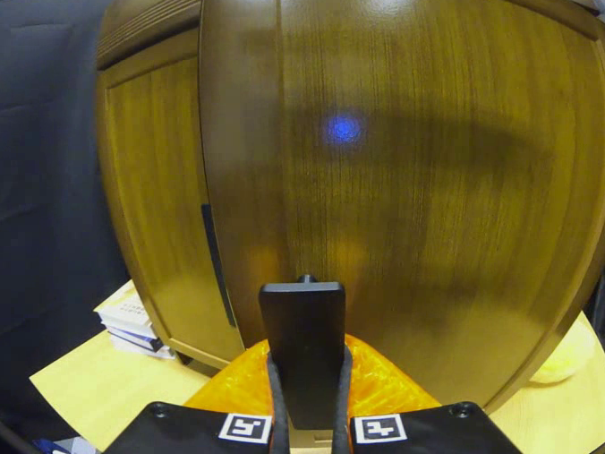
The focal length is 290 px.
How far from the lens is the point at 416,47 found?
0.272 feet

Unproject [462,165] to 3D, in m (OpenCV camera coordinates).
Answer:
(0.063, -0.027, 0.098)

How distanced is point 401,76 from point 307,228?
8.3cm

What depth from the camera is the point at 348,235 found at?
0.12 m

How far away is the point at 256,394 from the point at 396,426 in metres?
0.05

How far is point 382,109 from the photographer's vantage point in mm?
98

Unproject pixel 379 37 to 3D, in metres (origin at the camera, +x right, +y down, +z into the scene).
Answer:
(0.029, -0.083, 0.085)

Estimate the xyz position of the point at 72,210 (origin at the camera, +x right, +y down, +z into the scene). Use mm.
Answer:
(-611, -41, 574)

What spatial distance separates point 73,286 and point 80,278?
0.04 metres

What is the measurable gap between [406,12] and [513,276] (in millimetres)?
140

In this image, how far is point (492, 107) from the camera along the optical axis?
84 millimetres

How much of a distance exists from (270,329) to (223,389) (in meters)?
0.03

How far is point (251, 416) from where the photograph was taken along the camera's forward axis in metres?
0.07

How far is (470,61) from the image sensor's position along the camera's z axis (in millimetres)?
79

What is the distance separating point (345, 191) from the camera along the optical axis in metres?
0.12

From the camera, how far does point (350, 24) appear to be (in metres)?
0.09

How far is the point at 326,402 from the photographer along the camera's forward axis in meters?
0.11

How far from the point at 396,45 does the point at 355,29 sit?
18mm
